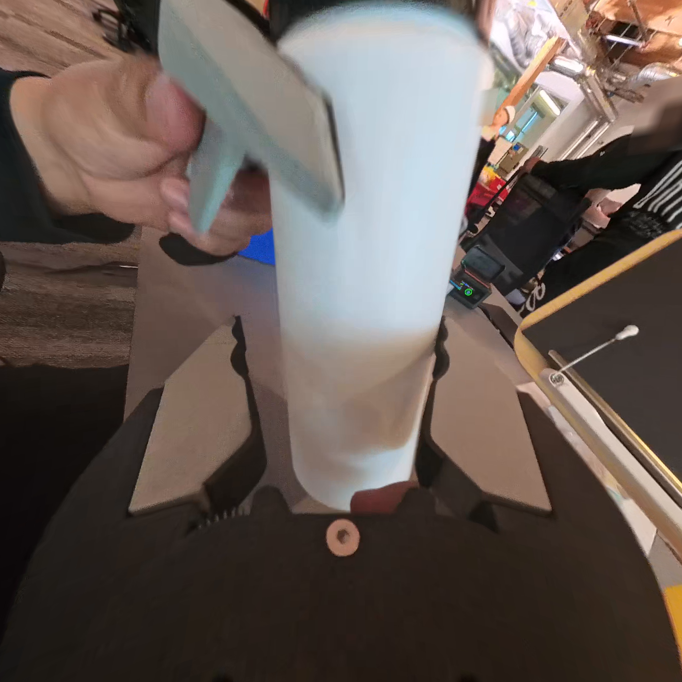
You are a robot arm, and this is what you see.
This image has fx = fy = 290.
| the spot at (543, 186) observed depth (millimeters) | 1386 |
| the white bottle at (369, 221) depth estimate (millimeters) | 76 |
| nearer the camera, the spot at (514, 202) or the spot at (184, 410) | spot at (184, 410) |
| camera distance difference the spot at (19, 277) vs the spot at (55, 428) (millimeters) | 651 |
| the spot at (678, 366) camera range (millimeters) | 275 |
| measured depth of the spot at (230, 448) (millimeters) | 69 |
